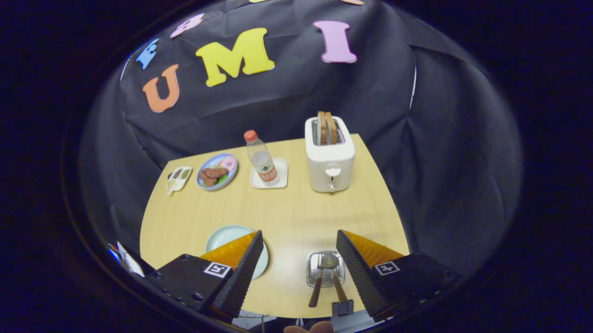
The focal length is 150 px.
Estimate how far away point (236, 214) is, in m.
0.421
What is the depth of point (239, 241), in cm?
11.4
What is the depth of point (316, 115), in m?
0.684
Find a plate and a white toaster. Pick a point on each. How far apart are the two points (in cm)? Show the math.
Plate: at (229, 232), depth ≈ 36.5 cm
White toaster: at (330, 157), depth ≈ 33.7 cm
Difference across the image ≈ 37.0 cm
Depth difference = 36.5 - 33.7 = 2.8 cm
Straight-line distance = √(difference across the image² + depth difference²) = √(37.0² + 2.8²) = 37.1 cm
